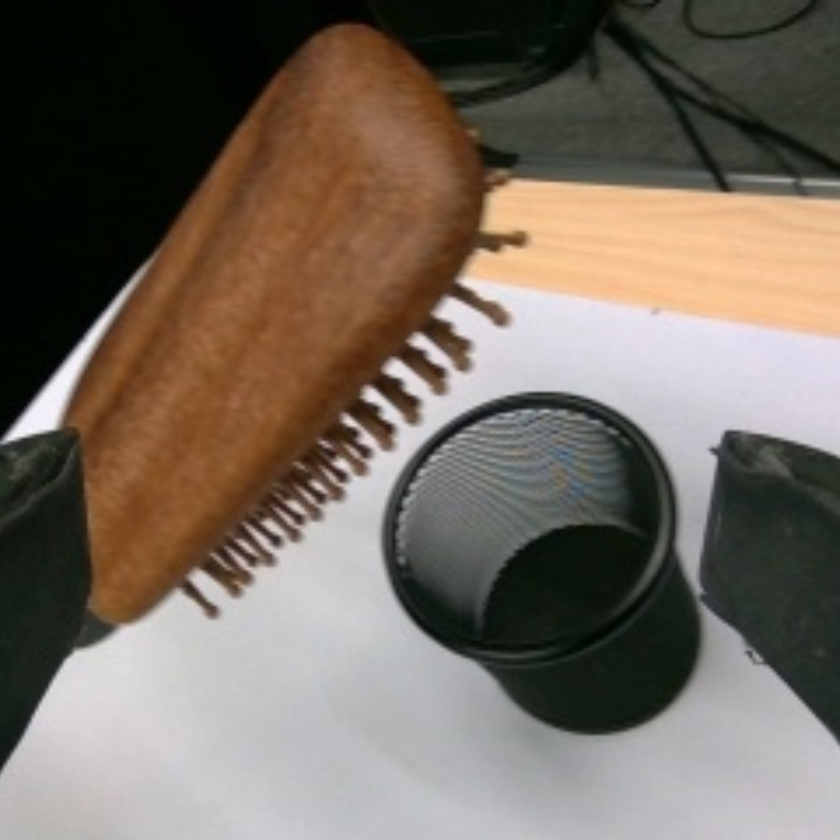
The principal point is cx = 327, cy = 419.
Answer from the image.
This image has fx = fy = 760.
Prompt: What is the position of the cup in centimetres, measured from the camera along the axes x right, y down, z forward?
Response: (8.6, 6.0, 31.8)

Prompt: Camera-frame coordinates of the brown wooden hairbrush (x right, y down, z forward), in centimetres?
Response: (-0.5, -2.4, 12.7)

